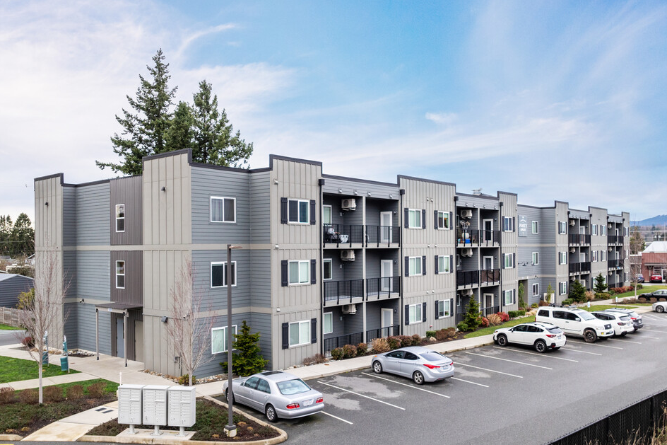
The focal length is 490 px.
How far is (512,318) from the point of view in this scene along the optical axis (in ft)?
138

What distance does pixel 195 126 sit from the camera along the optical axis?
49.4 metres

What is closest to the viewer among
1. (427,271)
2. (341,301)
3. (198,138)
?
(341,301)

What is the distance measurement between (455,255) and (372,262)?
8.57 meters

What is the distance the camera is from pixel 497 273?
41.4m

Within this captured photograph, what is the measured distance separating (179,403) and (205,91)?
4128cm

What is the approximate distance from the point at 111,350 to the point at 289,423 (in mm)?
16173

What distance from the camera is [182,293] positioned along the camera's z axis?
22208 mm

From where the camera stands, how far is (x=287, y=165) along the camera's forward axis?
83.6 feet

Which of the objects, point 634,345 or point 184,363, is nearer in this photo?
point 184,363

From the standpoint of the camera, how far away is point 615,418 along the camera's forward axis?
1311cm

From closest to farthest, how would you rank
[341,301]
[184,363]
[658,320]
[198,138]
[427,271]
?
[184,363]
[341,301]
[427,271]
[658,320]
[198,138]

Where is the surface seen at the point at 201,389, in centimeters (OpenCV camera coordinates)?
(-563, 711, 2110)

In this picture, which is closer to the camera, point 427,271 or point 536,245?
point 427,271

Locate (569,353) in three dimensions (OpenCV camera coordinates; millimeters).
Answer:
(13730, 7591, 28895)

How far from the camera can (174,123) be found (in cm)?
4636

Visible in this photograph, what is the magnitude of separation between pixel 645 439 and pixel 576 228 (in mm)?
45304

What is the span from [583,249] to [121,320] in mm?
49275

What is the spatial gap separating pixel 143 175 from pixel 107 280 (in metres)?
7.29

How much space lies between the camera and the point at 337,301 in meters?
27.7

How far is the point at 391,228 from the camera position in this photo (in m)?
31.8

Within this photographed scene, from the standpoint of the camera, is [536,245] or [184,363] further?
[536,245]

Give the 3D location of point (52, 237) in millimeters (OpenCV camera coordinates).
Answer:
(-17638, 926, 30900)
